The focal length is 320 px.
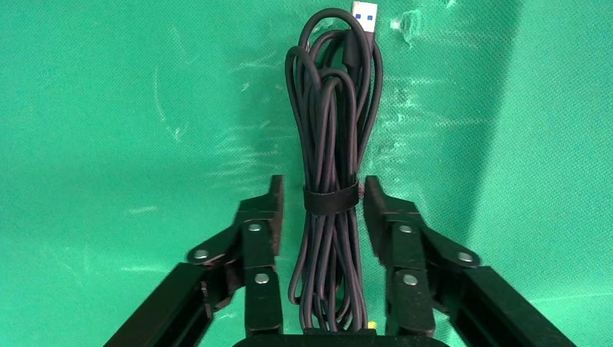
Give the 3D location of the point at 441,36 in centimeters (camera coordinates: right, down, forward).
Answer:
(6.5, -6.6, 15.7)

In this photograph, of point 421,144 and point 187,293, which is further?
point 421,144

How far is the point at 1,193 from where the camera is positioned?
207 mm

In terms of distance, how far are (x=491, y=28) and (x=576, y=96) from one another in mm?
54

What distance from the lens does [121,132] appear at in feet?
0.616

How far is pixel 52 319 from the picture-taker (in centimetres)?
22.9

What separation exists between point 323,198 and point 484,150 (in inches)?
3.51

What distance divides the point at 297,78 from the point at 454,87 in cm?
7.8

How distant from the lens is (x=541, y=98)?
0.158 meters

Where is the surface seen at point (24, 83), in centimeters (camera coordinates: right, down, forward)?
(-16.3, -5.2, 18.6)

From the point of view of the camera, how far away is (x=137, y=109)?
18.3 centimetres

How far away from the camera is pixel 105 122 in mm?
187

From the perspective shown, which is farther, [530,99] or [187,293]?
[530,99]

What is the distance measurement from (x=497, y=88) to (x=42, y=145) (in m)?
0.259

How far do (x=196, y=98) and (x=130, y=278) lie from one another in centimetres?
12.9

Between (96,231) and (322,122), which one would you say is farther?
(96,231)

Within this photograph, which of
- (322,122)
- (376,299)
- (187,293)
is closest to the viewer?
(187,293)

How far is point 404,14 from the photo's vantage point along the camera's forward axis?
0.157 meters

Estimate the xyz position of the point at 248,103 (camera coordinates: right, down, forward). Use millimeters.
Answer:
(-32, -38, 176)

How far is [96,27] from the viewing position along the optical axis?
6.85 inches

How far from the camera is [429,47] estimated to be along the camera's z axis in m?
0.159

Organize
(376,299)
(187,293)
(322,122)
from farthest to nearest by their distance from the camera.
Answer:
(376,299) → (322,122) → (187,293)

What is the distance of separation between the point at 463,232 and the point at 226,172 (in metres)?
0.139
